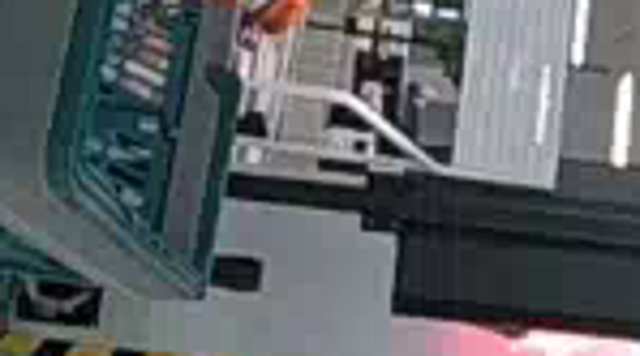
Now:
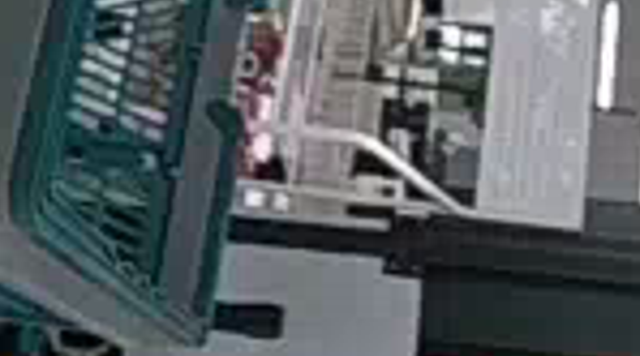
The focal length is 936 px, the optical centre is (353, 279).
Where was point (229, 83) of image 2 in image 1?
[227, 48]
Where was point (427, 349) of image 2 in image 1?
[403, 303]
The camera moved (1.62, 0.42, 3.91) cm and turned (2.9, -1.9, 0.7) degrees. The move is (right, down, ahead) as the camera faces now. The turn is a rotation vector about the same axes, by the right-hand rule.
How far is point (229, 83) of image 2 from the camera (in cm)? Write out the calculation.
In image 1: (227, 48)
Lens distortion: small
Corrected for the turn = (227, 48) rotated by (-2.9, 1.9, -0.7) degrees = (257, 100)
Parallax in x = 257 - 229 = 28 px
Pixels from centre = 257 - 353 = -96 px
Depth = (focal length × move right - pixels from centre × move ahead) / parallax = (936 × 1.62 - (-96) × 3.91) / 28 = (1516.32 - (-375.36)) / 28 = 1891.68 / 28 = 67.6 cm
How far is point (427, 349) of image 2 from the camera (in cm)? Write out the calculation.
In image 1: (403, 303)
Lens distortion: small
Corrected for the turn = (403, 303) rotated by (-2.9, 1.9, -0.7) degrees = (435, 350)
Parallax in x = 435 - 427 = 8 px, too small to triangulate
Estimated depth ≈ 172.9 cm
